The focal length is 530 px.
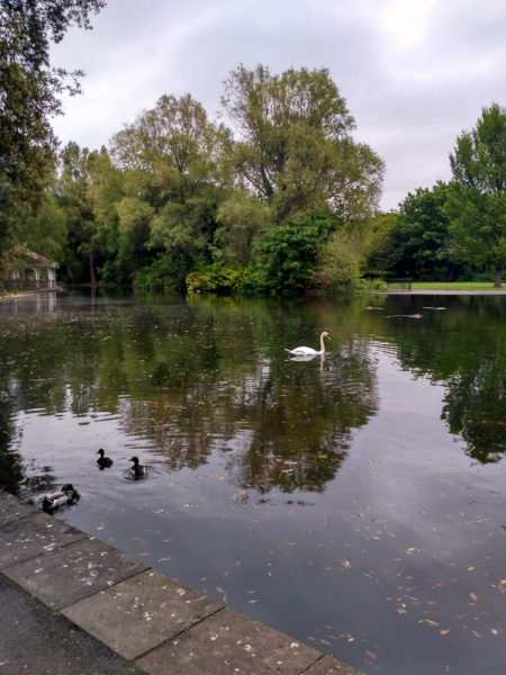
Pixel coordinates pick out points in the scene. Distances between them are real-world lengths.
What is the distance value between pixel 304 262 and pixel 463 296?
13464 millimetres

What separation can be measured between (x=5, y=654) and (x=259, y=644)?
1458 mm

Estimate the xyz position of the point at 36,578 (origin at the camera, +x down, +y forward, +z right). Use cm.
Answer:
(171, 374, -154)

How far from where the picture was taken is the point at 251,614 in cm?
394

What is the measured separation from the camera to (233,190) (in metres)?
50.9

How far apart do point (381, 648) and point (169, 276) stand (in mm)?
60529

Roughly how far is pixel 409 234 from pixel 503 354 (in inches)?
2385

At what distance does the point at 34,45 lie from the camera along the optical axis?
34.0ft

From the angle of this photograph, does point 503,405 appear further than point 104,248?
No

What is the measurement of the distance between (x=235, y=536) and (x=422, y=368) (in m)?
9.26

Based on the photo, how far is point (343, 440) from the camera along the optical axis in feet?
25.5

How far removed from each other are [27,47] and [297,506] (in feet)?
32.4

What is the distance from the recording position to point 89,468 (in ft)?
22.2

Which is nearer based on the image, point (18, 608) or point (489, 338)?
point (18, 608)

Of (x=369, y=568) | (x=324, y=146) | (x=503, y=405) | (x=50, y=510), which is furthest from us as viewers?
(x=324, y=146)

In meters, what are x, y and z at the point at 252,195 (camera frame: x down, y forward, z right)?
(-13.12, 48.56, -0.05)

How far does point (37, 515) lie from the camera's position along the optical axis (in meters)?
4.84

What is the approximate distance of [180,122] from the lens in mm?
56781

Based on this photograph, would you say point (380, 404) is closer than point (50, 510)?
No

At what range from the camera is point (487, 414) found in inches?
359

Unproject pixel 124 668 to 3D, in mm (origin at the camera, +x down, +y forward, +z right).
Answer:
(1842, 2928, -716)

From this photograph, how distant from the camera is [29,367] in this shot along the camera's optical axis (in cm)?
1333

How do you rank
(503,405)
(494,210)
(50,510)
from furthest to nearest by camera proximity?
(494,210) → (503,405) → (50,510)
